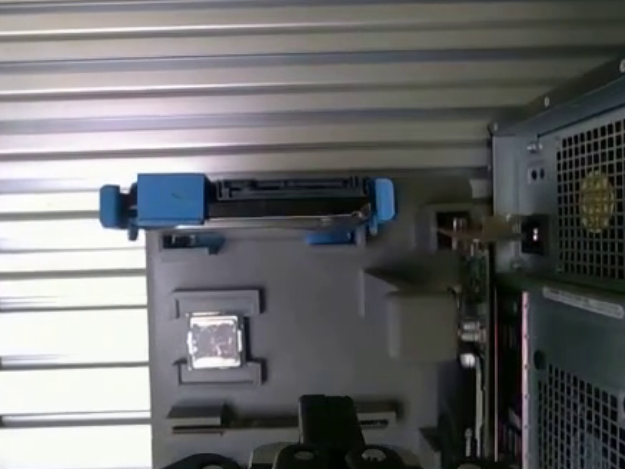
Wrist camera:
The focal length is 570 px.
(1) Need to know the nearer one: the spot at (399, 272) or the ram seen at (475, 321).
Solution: ram seen at (475, 321)
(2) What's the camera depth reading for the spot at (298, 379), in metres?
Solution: 0.370
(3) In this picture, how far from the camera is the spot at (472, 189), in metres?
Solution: 0.385
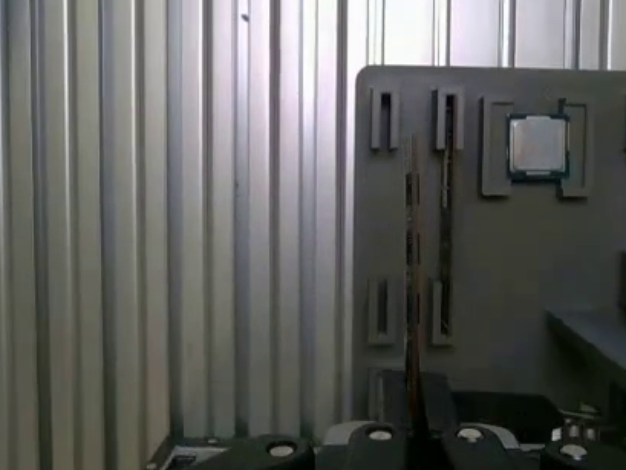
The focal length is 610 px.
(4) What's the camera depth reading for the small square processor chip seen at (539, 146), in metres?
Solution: 0.331
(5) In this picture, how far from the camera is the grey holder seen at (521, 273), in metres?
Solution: 0.350
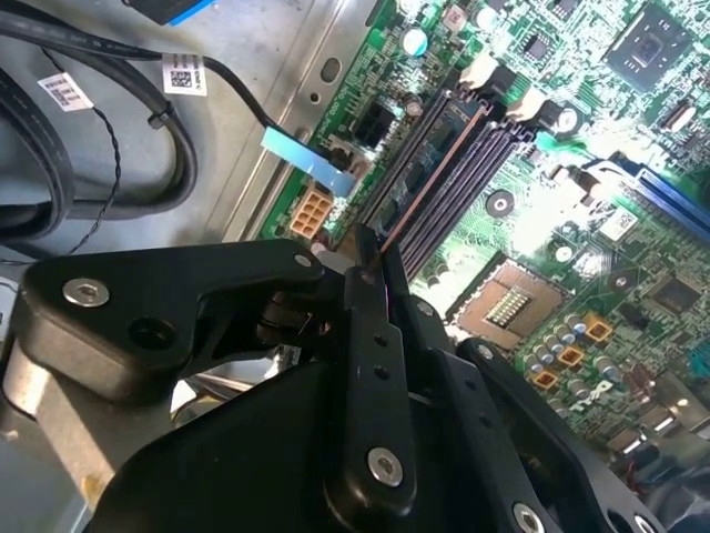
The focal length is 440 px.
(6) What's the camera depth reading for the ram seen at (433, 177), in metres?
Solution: 0.169
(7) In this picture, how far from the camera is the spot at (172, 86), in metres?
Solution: 0.141
